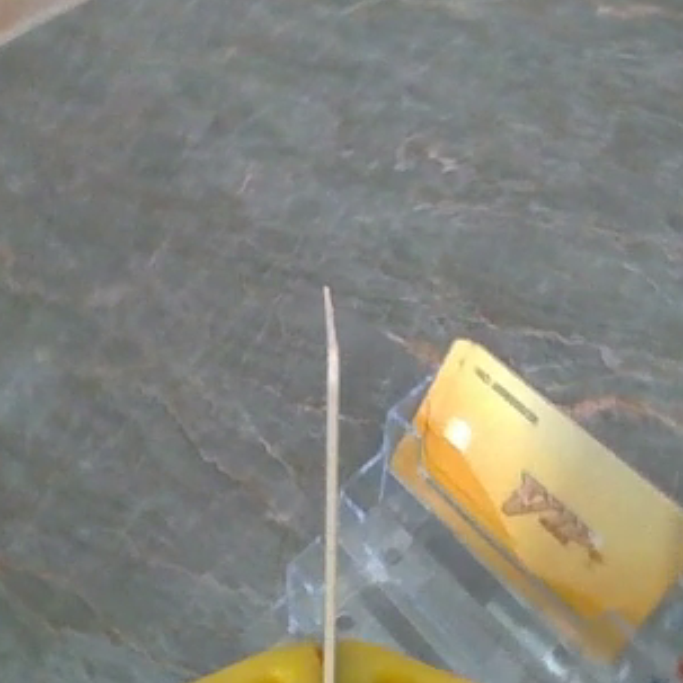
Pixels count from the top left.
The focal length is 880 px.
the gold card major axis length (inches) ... 3.6
